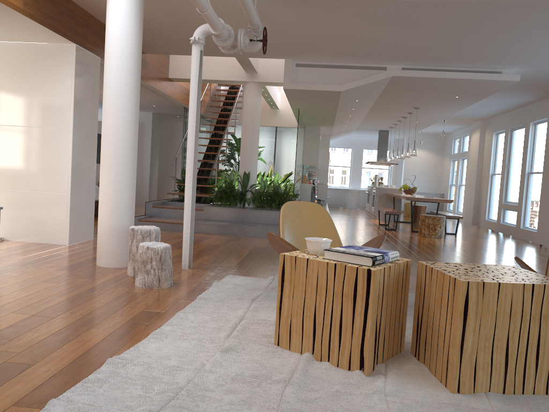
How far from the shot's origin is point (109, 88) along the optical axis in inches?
170

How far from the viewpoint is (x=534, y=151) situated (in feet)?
31.2

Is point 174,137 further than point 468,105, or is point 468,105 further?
point 174,137

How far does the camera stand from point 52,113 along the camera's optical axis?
5.40m

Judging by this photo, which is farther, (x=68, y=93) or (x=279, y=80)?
(x=279, y=80)

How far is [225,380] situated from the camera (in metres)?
2.12

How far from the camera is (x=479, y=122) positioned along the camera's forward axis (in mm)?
12272

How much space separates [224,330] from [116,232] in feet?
6.66

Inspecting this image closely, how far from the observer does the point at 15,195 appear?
18.0ft

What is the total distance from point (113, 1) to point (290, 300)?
329cm

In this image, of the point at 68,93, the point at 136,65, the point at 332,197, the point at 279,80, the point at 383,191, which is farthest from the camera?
the point at 332,197

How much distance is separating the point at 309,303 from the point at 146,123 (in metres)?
10.4

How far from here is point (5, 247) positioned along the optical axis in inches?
200

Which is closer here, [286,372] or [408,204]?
[286,372]

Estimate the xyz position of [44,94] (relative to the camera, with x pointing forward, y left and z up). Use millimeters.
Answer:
(5397, 2614, 1269)

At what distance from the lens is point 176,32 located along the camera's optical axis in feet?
20.2

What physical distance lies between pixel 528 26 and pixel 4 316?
18.2 feet

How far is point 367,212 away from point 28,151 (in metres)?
10.8

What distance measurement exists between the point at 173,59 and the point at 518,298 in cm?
758

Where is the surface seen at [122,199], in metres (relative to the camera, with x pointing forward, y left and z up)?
(4.38, 1.40, 0.06)

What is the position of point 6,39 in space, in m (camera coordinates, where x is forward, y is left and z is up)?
(5.30, 2.99, 1.86)

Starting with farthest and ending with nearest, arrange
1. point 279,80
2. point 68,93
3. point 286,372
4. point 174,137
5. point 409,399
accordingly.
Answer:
point 174,137
point 279,80
point 68,93
point 286,372
point 409,399

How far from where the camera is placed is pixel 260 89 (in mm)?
8443
